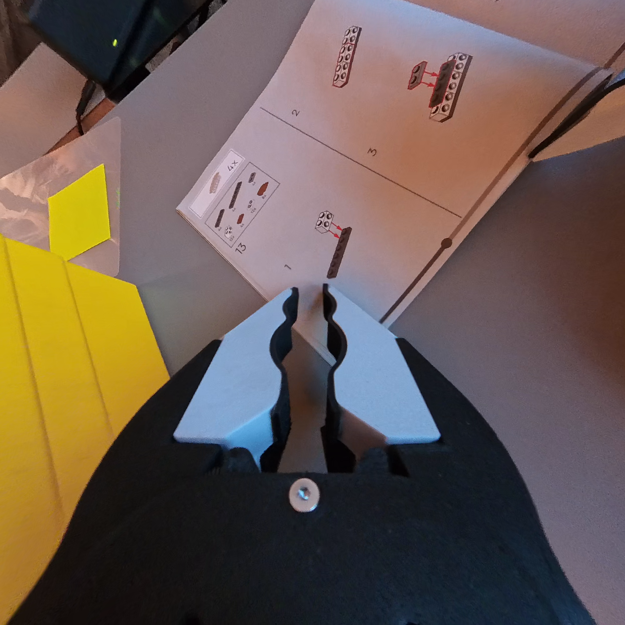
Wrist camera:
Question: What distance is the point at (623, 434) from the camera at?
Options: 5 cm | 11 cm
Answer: 11 cm

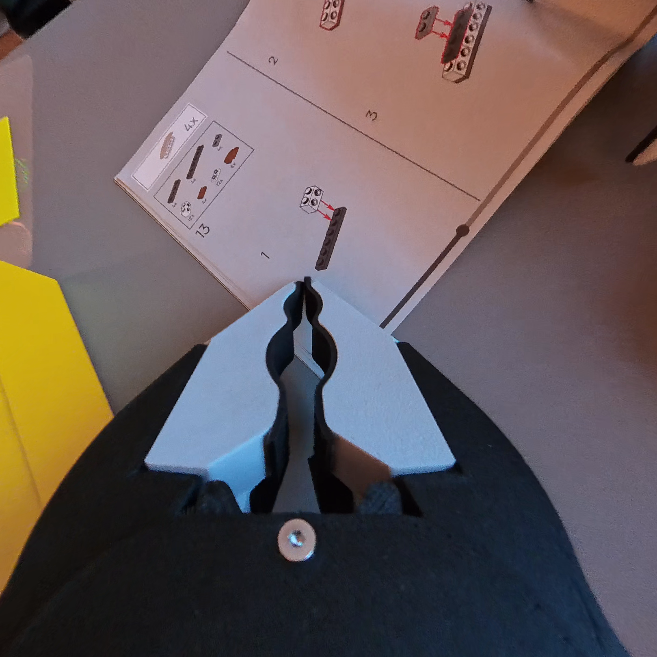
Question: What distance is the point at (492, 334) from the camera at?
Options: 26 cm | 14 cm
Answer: 14 cm

